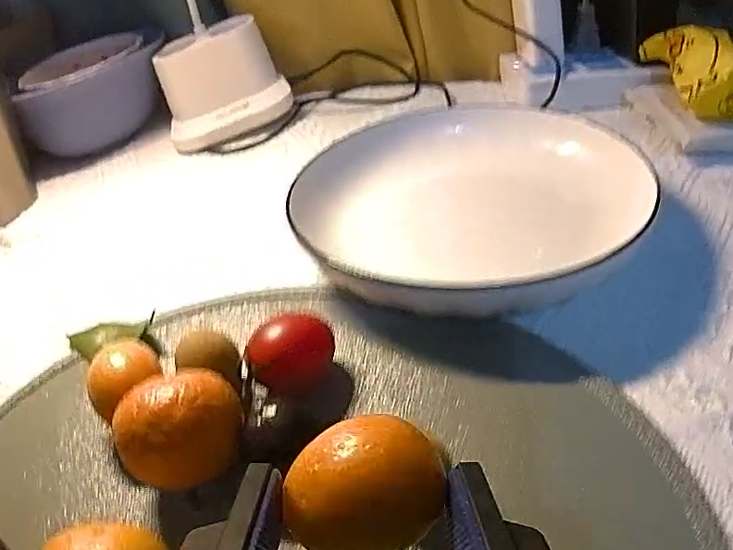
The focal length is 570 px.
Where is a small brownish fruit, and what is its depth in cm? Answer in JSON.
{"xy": [209, 354], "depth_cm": 20.1}
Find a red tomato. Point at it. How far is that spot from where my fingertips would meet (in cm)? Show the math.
Where the fingertips would meet: at (368, 485), depth ≈ 12.9 cm
Red tomato: at (290, 354), depth ≈ 19.6 cm
Ahead = object depth - fingertip depth = 19.6 - 12.9 = 6.7 cm
Right of the fingertips ≈ -2.7 cm
Down from the fingertips ≈ -2.8 cm
Total distance = √(ahead² + right² + down²) = √(6.7² + (-2.7)² + (-2.8)²) = 7.7 cm
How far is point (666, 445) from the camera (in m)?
0.166
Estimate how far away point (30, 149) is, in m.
0.433
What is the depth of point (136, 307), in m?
0.274
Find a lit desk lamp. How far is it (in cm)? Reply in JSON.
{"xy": [223, 85], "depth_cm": 41.8}
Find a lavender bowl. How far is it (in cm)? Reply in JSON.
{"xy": [84, 94], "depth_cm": 38.3}
